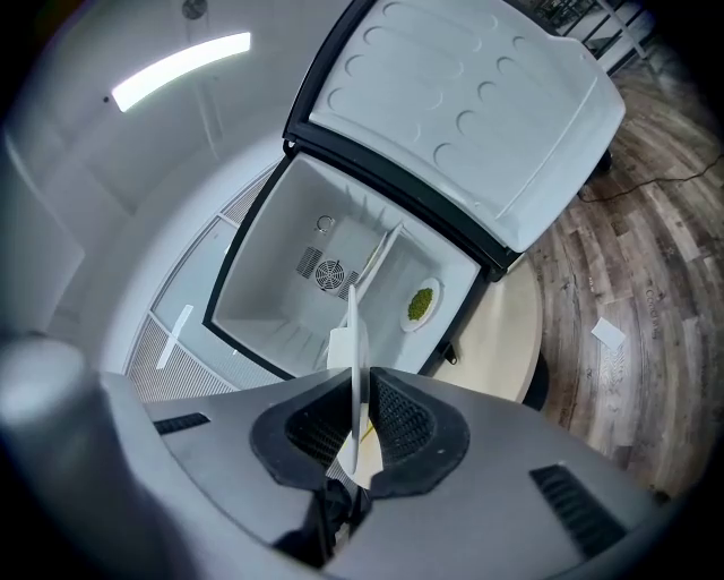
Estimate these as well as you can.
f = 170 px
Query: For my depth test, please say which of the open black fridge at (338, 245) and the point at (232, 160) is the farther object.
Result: The point at (232, 160).
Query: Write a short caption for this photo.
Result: Gripper reaching toward an open cooler
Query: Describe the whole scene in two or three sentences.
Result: A gripper with dark, textured pads holds a thin white object in front of an open cooler with a pale grey interior and black trim. Inside the cooler are a vent, a divider and a white dish of small green pieces. The cooler sits on a light-coloured round surface, with a wood-look floor to the right and a bright ceiling light at the upper left.
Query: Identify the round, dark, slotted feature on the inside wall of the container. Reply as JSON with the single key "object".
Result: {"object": "fan vent"}
